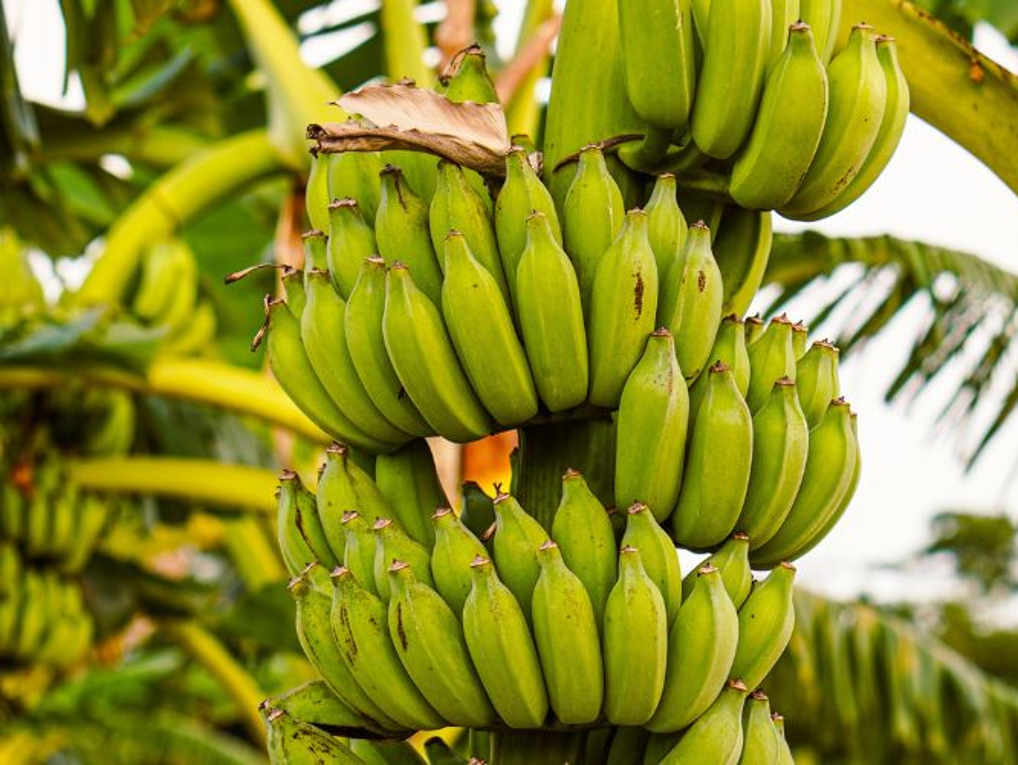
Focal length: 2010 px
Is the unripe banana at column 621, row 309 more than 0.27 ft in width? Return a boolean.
False
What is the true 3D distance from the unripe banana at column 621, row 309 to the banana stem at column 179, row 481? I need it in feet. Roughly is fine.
5 ft
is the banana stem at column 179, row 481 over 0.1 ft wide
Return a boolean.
True
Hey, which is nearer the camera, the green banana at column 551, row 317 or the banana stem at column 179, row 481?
The green banana
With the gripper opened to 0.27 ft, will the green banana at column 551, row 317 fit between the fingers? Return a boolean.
True
